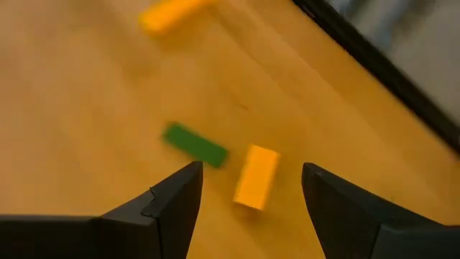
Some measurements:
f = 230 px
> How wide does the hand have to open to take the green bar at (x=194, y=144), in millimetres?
26 mm
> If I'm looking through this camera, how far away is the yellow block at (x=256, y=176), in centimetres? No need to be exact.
26 cm
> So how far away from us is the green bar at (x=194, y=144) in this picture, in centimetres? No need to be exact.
29 cm
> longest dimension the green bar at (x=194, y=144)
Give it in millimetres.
86 mm
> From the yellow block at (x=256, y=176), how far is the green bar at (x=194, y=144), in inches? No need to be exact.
3 in
